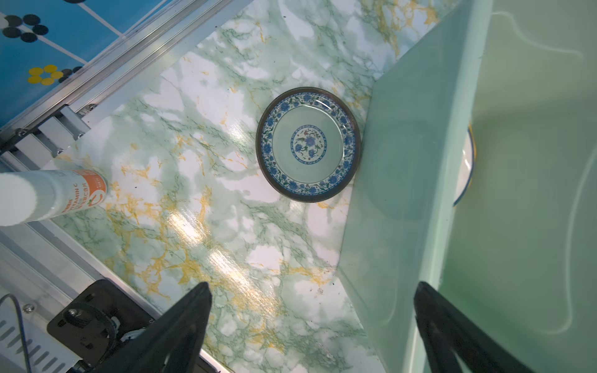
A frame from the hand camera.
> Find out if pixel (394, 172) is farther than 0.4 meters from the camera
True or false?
false
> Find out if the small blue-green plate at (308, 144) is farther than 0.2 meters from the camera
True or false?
true
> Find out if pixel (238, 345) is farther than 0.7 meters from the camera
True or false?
false
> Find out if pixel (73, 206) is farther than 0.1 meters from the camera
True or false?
true
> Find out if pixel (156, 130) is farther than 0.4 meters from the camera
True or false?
false
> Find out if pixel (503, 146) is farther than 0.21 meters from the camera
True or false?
true
